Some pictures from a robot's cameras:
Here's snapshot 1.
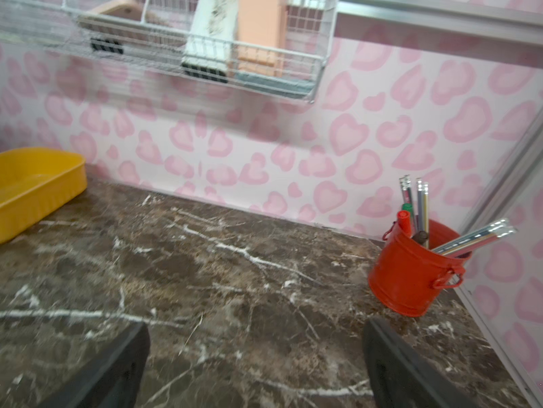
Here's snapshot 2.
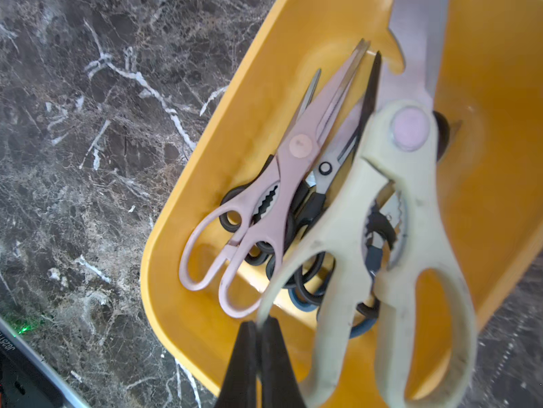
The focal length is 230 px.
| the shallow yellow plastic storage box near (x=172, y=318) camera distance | 5.6 in |
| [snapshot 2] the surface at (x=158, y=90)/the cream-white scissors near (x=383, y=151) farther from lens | The surface at (x=158, y=90) |
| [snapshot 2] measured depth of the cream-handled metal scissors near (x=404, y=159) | 3.2 in |
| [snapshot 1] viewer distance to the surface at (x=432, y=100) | 16.7 in |
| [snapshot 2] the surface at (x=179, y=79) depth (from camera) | 8.0 in |
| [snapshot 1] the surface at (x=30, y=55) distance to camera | 17.7 in |
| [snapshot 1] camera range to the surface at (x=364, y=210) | 21.0 in |
